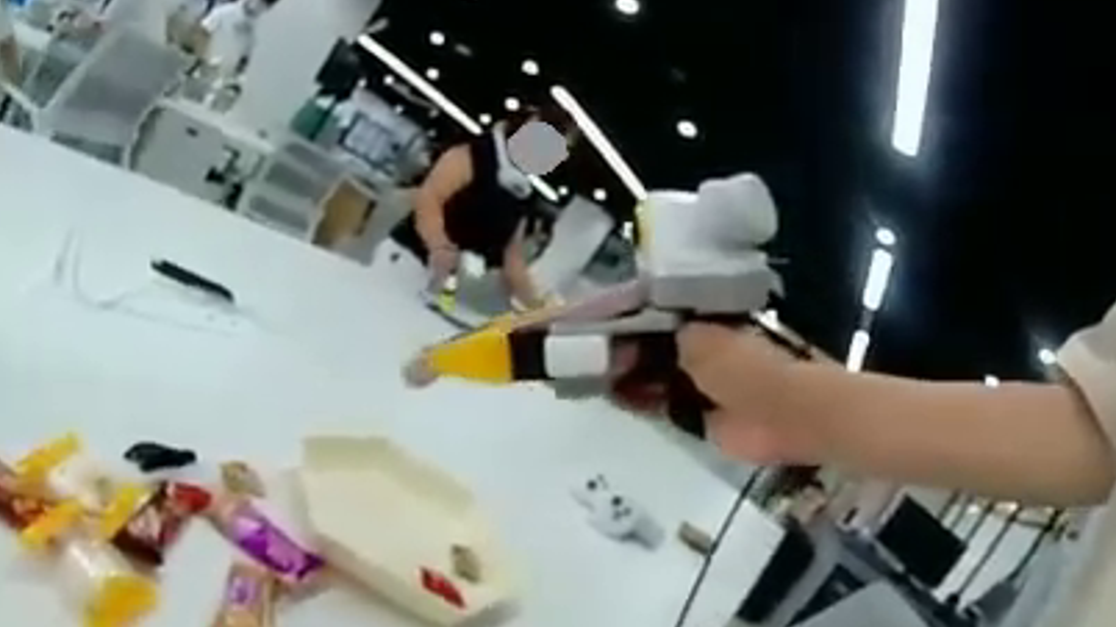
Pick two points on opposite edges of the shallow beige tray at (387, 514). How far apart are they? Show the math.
Physical span ≈ 20.5 cm
Edges: (300, 466), (512, 593)
Span in the image = √((512 - 300)² + (593 - 466)²) = 247 px
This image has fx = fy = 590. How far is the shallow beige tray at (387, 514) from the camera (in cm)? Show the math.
Depth = focal length × physical span / span in the image = 590 × 20.5 / 247 = 49.0 cm
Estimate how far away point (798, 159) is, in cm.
389.6
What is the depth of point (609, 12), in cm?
358.0
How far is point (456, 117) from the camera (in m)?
5.378
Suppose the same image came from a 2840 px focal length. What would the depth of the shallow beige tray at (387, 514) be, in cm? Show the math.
Depth = focal length × physical span / span in the image = 2840 × 20.5 / 247 = 235.7 cm
